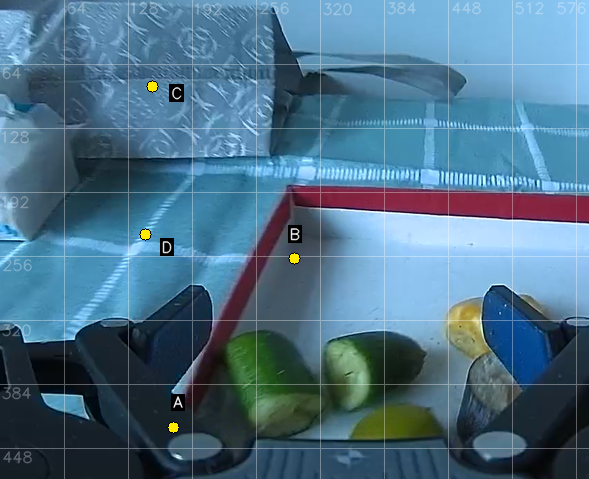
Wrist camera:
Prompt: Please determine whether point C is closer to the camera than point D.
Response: No

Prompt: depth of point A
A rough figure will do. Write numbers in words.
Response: Seven centimetres

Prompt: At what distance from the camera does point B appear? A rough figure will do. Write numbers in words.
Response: Thirty centimetres

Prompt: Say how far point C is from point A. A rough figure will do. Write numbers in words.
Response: Thirty-eight centimetres

